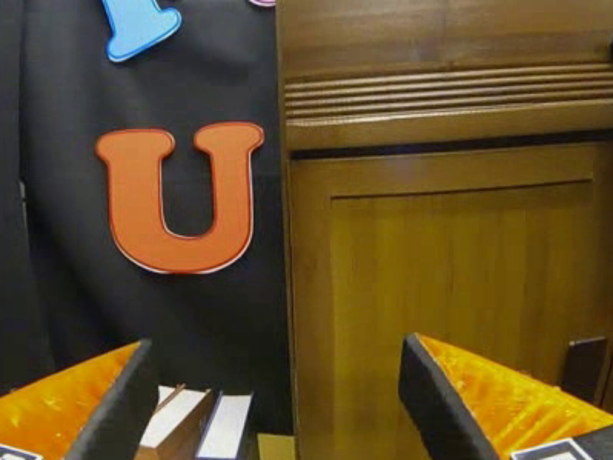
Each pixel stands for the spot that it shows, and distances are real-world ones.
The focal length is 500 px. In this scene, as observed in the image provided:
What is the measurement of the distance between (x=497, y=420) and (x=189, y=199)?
2.472 ft

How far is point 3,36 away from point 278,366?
0.814 metres

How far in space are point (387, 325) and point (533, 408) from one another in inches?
10.50

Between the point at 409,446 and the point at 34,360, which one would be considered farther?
the point at 34,360

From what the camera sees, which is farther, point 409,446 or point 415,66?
point 409,446

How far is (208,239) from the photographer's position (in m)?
0.809

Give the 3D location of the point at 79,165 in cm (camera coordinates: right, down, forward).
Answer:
(-40.1, -11.4, 79.6)

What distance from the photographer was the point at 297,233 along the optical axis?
0.359 metres

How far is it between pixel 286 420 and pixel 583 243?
710 millimetres

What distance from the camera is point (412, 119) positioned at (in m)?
0.330

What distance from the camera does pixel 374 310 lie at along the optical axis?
1.208 feet

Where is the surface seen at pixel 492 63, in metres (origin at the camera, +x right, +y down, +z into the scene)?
(0.137, -0.131, 0.319)

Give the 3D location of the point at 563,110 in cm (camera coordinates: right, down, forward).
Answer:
(19.0, -9.0, 31.6)

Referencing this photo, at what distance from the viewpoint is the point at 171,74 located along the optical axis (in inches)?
30.88

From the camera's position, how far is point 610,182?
324 millimetres

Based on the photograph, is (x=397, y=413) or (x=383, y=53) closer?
(x=383, y=53)

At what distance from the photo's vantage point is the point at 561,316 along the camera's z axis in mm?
354

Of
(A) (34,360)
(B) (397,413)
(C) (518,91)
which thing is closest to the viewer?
(C) (518,91)

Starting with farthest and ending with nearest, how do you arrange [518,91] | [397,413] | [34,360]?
[34,360]
[397,413]
[518,91]

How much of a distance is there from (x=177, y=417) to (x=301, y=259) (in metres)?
0.267

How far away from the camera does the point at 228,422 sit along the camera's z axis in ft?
1.592

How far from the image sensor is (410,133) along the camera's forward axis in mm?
333

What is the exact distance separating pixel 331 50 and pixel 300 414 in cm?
33.5
